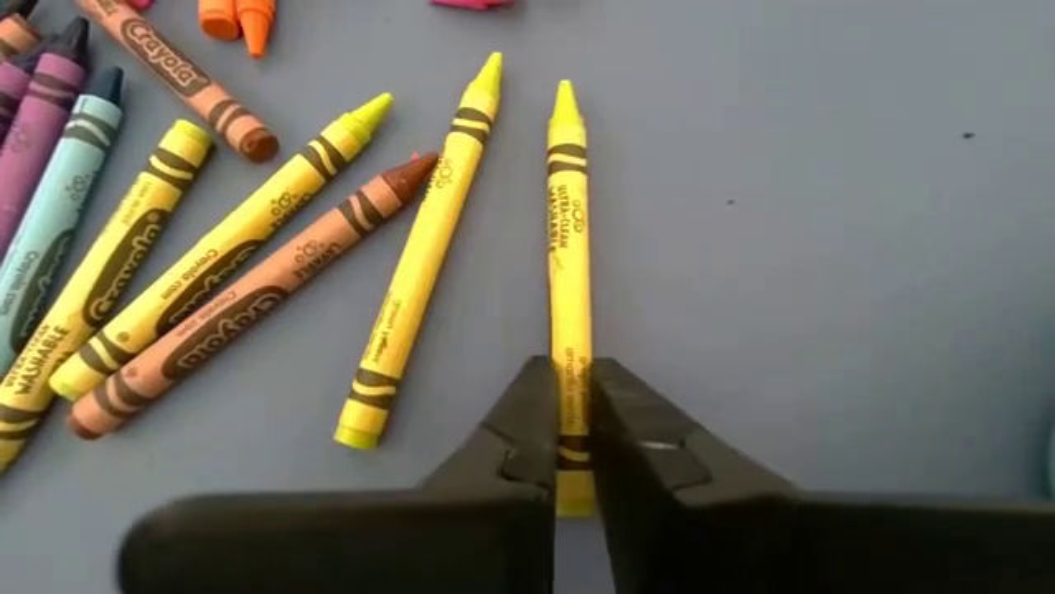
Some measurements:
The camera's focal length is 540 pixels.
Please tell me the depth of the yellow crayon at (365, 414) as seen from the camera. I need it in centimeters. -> 10.4 cm
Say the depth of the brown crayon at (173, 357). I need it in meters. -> 0.107 m
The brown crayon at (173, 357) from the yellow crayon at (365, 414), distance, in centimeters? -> 4.1 cm
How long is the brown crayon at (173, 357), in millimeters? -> 91 mm
